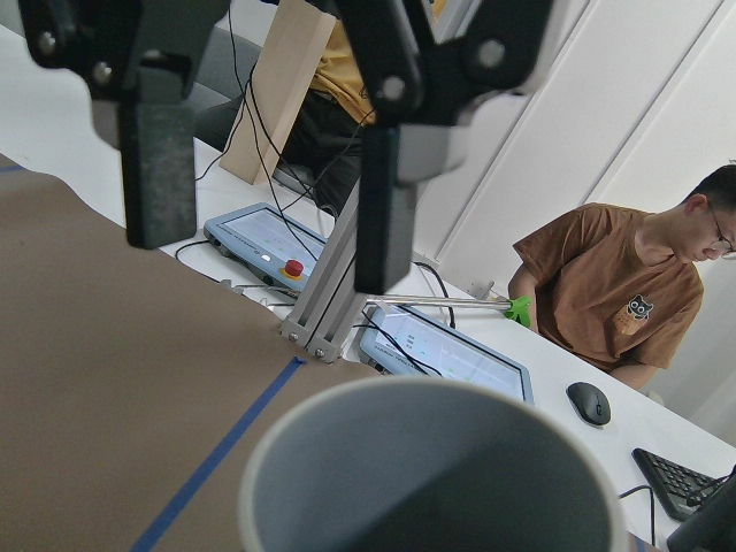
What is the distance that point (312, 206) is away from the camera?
1266 millimetres

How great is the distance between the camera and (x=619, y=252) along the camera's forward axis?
1441 mm

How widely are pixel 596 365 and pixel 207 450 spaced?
53.84 inches

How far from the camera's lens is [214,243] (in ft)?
2.88

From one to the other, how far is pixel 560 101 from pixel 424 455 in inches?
90.70

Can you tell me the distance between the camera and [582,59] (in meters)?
2.12

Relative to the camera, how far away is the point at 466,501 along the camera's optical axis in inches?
6.23

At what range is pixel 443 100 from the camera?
124 millimetres

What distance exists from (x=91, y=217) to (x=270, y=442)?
0.56 m

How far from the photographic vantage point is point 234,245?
33.77 inches

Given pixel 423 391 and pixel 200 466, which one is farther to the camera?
pixel 200 466

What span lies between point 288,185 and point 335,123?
22.2 cm

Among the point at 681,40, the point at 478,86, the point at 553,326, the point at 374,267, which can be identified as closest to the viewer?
the point at 478,86

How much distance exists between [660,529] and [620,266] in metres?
0.81

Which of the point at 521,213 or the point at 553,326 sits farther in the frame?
the point at 521,213

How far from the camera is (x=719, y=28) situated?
78.54 inches

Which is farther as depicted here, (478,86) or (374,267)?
(374,267)

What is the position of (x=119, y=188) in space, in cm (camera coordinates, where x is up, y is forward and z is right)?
(14.8, 91.2, -43.0)

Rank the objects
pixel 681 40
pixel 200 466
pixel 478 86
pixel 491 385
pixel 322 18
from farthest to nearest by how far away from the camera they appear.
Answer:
1. pixel 681 40
2. pixel 322 18
3. pixel 491 385
4. pixel 200 466
5. pixel 478 86

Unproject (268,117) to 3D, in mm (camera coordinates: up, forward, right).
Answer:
(340, 1155, -219)

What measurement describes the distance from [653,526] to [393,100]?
878 millimetres

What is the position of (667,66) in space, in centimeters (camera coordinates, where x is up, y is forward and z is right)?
(81.3, 206.8, 116.3)

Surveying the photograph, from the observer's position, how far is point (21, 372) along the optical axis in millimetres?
384
